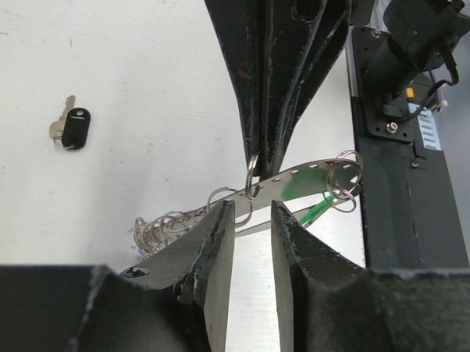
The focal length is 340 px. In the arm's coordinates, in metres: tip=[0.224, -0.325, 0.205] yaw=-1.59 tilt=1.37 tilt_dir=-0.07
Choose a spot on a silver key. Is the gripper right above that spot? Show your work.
Silver key: pixel (56, 129)
Where the gripper would land: (201, 280)
Offset right in the image: about -0.155 m
Offset up in the image: about 0.134 m
Image right, in the arm's axes = (cos(yaw), sin(yaw)) = (cos(-1.59), sin(-1.59)) = (-0.019, -1.000)
Image up, in the arm's axes = (-sin(yaw), cos(yaw)) = (1.000, -0.019)
Move = offset right * image right + offset up * image up = -0.155 * (-0.019, -1.000) + 0.134 * (1.000, -0.019) = (0.137, 0.152) m
Target = tip + move = (0.224, -0.325) + (0.137, 0.152) = (0.361, -0.173) m
Distance to move = sqrt(0.137^2 + 0.152^2) = 0.205 m
Lined up (within 0.02 m)? 0.205 >= 0.02, so no
